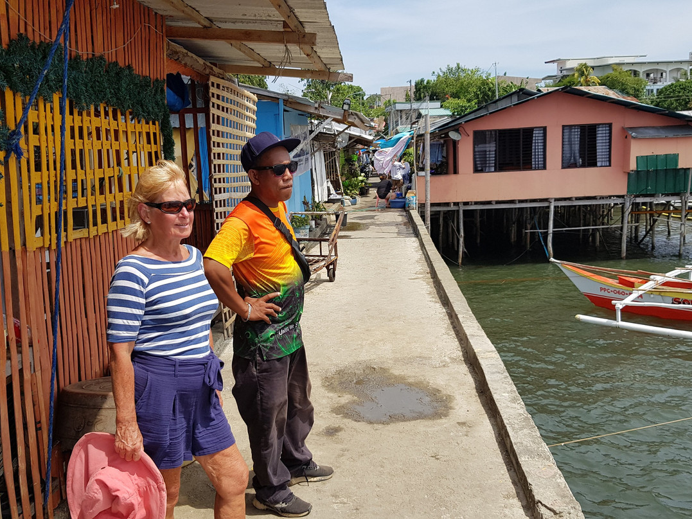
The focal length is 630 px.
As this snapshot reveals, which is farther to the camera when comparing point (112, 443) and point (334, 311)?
point (334, 311)

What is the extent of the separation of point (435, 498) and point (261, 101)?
483 inches

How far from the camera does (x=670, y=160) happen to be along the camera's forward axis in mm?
19073

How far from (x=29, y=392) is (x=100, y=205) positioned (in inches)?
64.3

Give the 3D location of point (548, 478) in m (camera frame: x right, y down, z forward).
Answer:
(1.14, 1.24, 3.55)

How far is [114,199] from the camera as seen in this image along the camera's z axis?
4.27 metres

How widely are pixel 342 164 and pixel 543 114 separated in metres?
14.7

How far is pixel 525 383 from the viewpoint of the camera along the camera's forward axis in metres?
10.5

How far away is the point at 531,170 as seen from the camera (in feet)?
63.7

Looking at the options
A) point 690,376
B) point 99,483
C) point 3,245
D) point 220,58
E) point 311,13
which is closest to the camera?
point 99,483

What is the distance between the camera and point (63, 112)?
2.92m

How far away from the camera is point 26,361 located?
2.95 metres

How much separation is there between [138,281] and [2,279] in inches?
36.5

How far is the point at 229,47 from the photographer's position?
256 inches

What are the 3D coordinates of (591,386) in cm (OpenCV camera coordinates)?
(400, 207, 1026)

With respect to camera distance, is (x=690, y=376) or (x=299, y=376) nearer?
(x=299, y=376)

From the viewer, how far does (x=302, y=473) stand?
12.1 ft

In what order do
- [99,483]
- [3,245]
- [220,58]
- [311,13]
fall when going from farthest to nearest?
[220,58], [311,13], [3,245], [99,483]

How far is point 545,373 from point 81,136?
913 centimetres

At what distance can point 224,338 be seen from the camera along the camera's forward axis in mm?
6614

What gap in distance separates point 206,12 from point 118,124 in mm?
1418

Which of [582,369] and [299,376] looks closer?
[299,376]

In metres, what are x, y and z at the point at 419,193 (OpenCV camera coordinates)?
(2.46, -2.21, 20.94)
